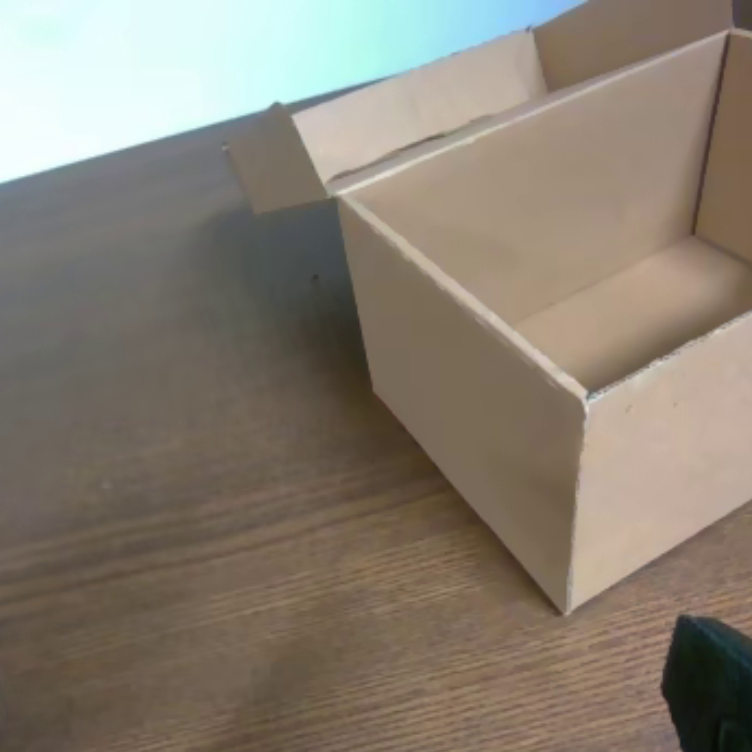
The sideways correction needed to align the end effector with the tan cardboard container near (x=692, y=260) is 7.0 inches right.
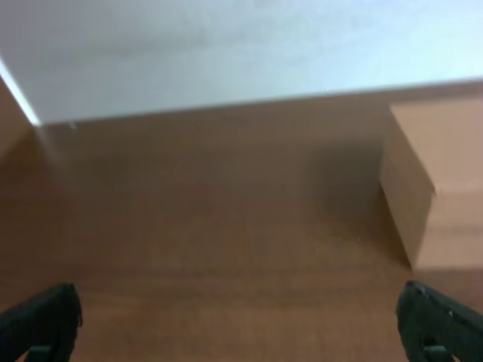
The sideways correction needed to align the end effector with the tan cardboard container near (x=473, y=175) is 6.9 inches right.
